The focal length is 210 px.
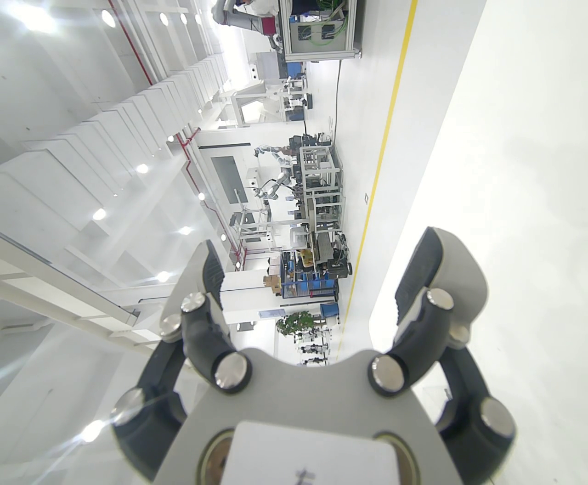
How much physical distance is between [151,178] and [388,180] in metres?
5.159

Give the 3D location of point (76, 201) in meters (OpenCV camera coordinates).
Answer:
(-3.344, -0.355, 2.910)

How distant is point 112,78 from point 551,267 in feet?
21.481

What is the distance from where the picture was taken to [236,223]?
4.408 metres

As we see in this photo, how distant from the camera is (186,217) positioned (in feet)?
19.344

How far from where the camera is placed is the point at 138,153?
3.793 meters

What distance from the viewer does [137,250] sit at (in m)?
4.397

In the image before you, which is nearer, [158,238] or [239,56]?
[158,238]

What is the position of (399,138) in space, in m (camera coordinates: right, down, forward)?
(0.773, -0.778, 1.794)

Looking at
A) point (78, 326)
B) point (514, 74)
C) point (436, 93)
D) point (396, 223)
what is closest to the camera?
point (514, 74)

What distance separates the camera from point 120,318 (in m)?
3.828

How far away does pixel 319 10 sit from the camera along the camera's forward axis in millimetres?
2226

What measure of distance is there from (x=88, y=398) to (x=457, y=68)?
21.966ft

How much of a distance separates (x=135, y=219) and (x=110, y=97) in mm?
2548

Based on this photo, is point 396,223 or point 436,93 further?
point 396,223

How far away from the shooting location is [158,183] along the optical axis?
4.562m

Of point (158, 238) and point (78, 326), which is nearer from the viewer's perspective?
point (78, 326)

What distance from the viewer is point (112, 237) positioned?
3683mm

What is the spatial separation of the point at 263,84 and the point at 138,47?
274.9 cm

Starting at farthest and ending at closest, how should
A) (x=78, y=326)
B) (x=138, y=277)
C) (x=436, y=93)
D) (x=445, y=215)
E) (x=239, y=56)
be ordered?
(x=239, y=56) → (x=138, y=277) → (x=78, y=326) → (x=436, y=93) → (x=445, y=215)

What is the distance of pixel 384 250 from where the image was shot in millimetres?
2402

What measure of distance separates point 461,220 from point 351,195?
10.996 feet

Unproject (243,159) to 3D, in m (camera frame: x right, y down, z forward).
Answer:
(-2.187, -2.161, 6.551)
